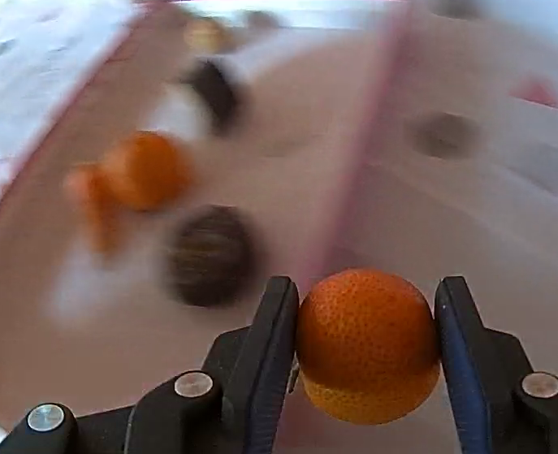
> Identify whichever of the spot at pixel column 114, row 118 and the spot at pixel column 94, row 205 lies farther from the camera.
spot at pixel column 114, row 118
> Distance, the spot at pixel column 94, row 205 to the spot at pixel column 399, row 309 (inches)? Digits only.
7.5
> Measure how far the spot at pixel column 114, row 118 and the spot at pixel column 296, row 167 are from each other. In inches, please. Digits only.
5.4
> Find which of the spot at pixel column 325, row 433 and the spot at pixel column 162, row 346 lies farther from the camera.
spot at pixel column 162, row 346
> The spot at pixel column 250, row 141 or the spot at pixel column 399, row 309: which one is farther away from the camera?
spot at pixel column 250, row 141
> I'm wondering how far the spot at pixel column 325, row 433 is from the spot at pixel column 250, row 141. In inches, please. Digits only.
6.1
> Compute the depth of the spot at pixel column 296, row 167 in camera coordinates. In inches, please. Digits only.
9.8
